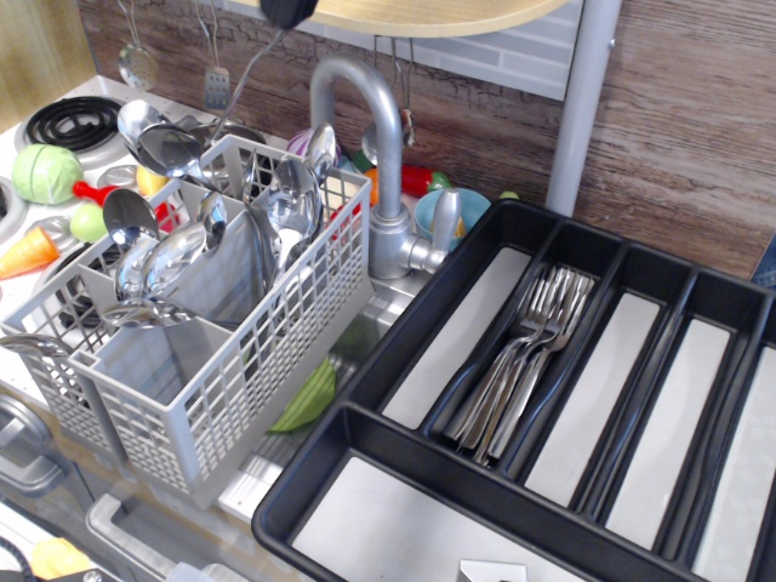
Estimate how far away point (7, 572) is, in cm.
25.4
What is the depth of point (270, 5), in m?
0.424
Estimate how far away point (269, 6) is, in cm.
42.3
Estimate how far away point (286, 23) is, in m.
0.425
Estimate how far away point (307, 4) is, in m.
0.413
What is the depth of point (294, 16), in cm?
41.9
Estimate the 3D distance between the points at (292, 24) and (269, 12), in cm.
1.6
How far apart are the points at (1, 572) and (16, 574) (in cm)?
0.5
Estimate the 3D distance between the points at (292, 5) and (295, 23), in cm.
1.0
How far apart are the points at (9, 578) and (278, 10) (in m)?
0.328
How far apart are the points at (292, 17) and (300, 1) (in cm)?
1.1
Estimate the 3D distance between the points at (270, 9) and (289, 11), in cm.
1.4
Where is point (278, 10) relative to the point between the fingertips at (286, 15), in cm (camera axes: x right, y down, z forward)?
-0.5, -0.3, 0.0
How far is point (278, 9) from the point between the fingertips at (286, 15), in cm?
0.6
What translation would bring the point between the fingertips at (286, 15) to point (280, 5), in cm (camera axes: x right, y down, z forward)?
-0.4, -0.6, 0.0
